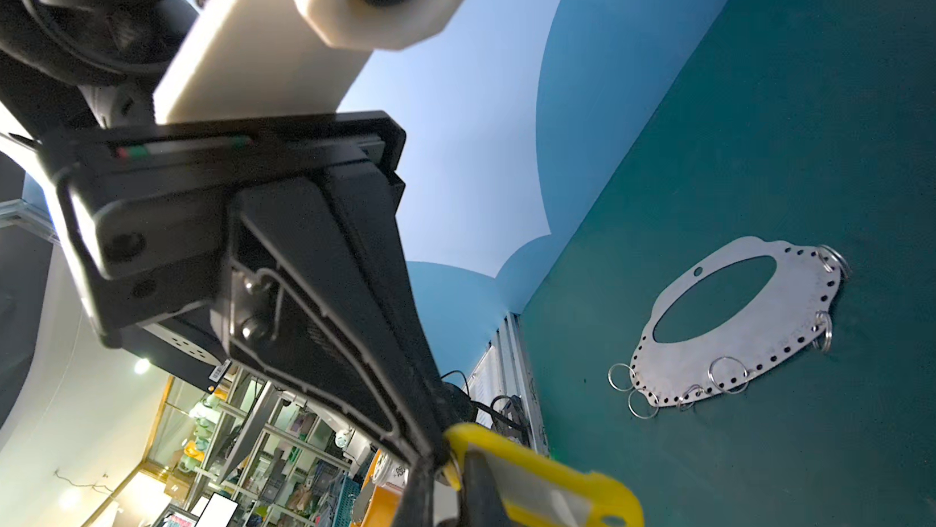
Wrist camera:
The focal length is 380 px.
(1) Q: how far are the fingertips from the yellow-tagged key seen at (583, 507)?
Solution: 33 mm
